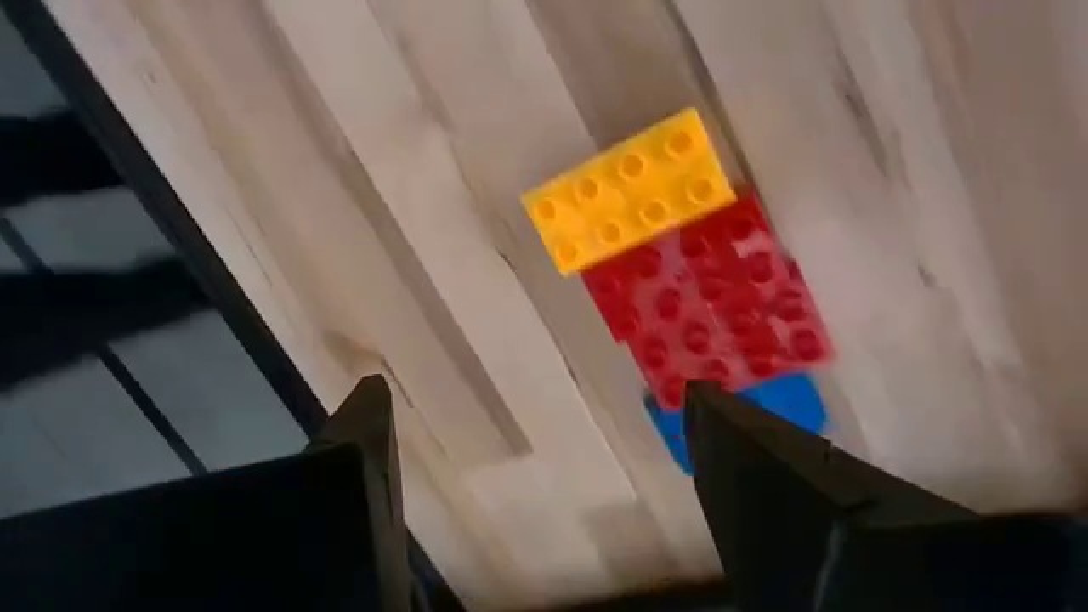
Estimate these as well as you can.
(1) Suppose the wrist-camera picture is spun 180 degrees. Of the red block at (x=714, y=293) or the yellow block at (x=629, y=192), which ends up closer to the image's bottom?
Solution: the yellow block
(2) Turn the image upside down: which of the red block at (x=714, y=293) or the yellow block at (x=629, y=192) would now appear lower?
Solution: the yellow block
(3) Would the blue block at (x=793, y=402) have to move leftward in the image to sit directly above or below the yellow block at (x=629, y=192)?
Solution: yes
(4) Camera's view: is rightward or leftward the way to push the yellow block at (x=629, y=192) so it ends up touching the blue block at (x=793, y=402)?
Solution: rightward
